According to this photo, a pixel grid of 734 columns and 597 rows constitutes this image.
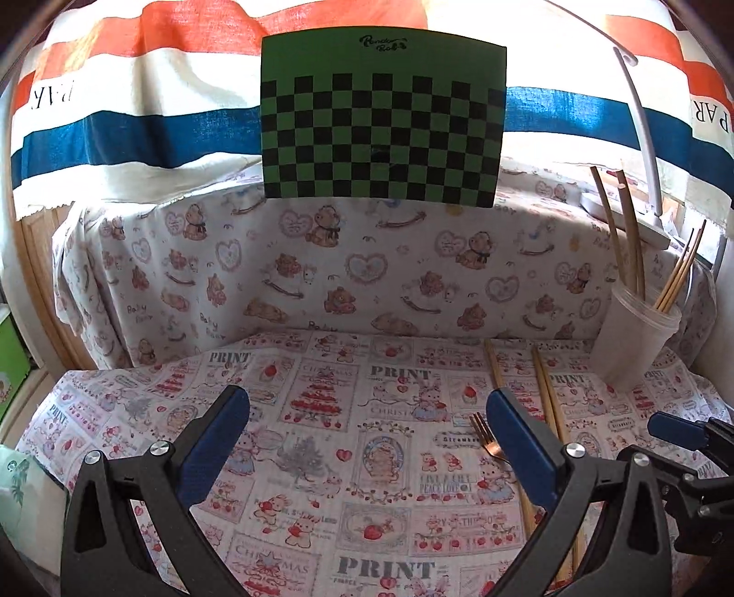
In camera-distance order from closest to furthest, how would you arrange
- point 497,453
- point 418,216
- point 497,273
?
point 497,453 < point 418,216 < point 497,273

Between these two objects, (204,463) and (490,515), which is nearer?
(204,463)

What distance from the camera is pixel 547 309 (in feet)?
0.844

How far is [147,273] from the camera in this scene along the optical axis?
0.851 feet

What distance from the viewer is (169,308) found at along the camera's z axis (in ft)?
0.933

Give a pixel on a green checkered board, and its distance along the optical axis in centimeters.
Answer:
(381, 120), 15.7 centimeters

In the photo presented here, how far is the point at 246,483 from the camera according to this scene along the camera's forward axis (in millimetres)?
145

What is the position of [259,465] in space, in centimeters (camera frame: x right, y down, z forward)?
(-7.1, 10.7, 15.9)

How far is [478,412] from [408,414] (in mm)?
59

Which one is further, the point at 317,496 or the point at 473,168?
the point at 473,168

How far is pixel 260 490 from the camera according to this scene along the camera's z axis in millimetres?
143

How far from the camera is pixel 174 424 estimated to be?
18.2 cm

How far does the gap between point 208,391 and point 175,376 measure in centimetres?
6.4

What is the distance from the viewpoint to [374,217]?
21.8 cm

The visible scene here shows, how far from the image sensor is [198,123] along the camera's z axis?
0.629 feet

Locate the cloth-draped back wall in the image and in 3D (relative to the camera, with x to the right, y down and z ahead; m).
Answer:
[321, 276], at (-0.039, -0.027, 0.250)

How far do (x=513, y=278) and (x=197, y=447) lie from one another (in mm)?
269

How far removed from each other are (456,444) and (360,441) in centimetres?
6.9

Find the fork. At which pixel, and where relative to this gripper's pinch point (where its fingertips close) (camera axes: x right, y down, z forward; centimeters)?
[486,441], offset (9.1, 6.5, 4.8)

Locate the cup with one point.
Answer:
(638, 335)

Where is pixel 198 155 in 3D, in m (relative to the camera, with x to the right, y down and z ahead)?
(-0.173, -0.157, 0.224)
